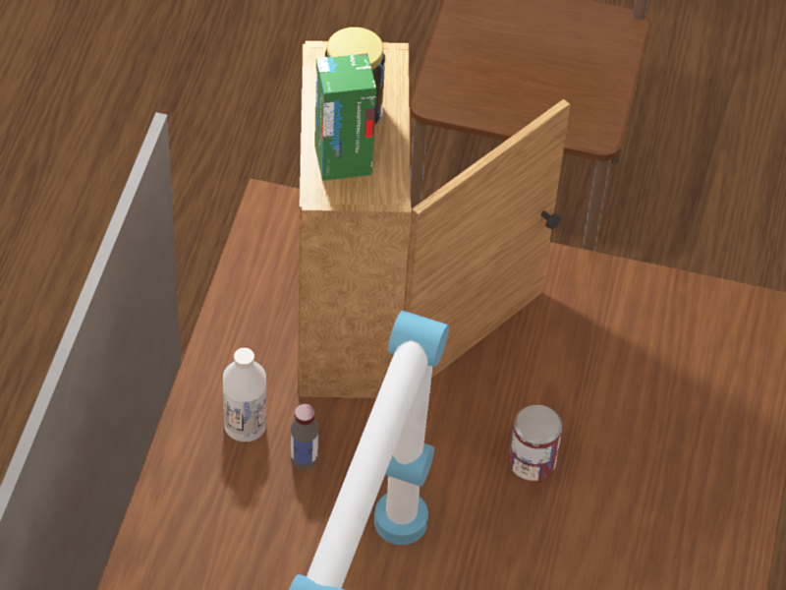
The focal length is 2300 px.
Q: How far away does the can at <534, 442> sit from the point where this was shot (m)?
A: 3.51m
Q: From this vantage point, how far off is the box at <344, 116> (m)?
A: 3.24m
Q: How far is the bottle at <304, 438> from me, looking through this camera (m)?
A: 3.52m
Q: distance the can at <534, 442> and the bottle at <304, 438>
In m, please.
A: 0.35m
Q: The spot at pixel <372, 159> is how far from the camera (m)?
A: 3.37m
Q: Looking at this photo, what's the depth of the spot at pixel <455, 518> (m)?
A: 3.55m
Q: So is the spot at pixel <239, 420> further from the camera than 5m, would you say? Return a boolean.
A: false
